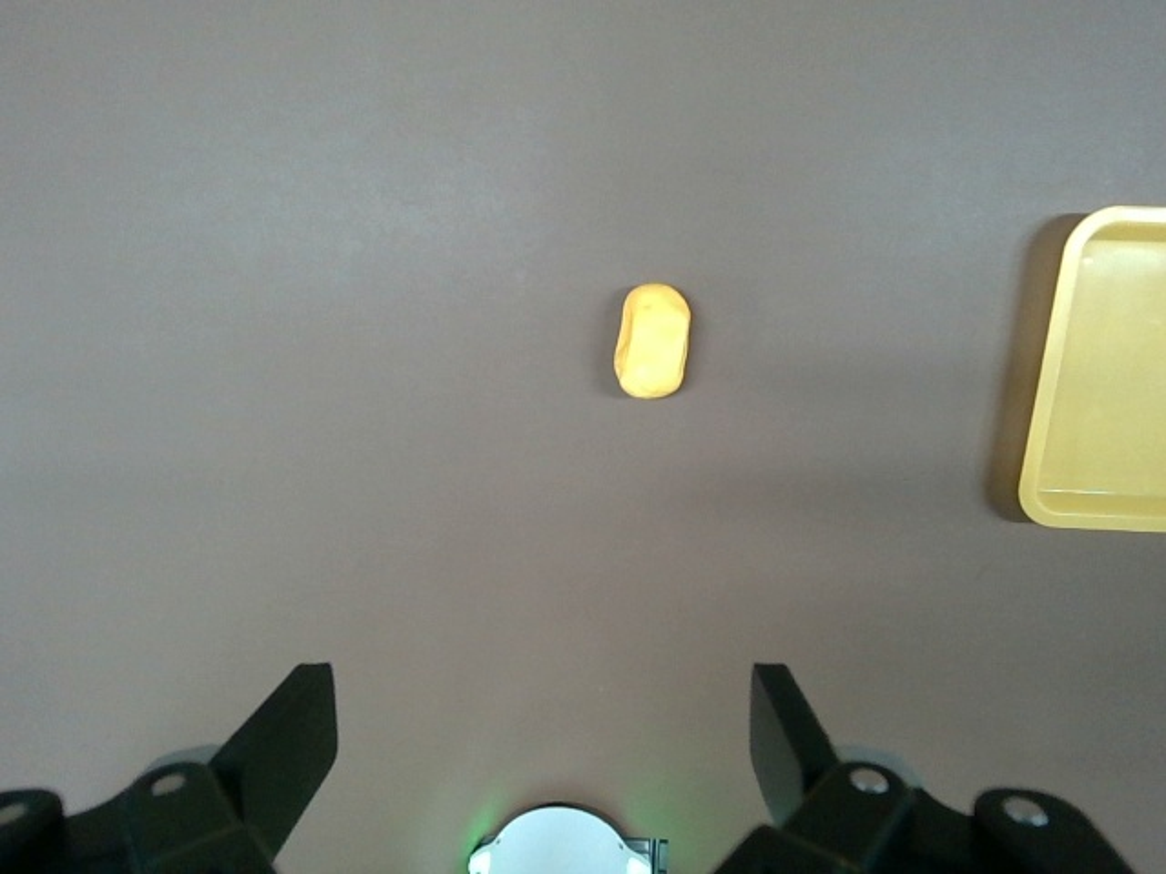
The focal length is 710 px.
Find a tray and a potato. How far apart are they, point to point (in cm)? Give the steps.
Tray: at (1101, 376), depth ≈ 59.4 cm
Potato: at (653, 343), depth ≈ 55.8 cm
Gap across the image ≈ 38.5 cm
Depth gap = 59.4 − 55.8 = 3.6 cm
Total distance = √(gap across the image² + depth gap²) = √(38.5² + 3.6²) = 38.7 cm
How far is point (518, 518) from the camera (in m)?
0.643
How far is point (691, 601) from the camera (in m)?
0.653
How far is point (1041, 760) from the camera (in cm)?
67.1
